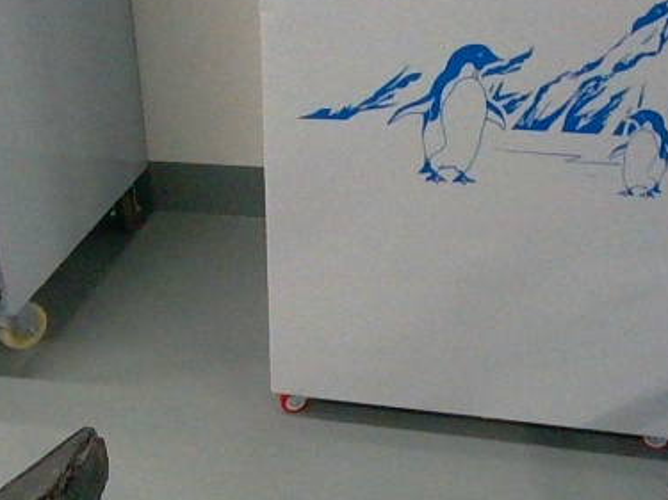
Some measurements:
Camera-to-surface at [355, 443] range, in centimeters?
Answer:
83.9 centimetres
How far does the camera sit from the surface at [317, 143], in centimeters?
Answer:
65.3 centimetres
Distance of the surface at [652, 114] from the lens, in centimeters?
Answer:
59.7 centimetres
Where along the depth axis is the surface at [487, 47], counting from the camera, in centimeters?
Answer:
59.9 centimetres
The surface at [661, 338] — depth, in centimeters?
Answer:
67.6 centimetres
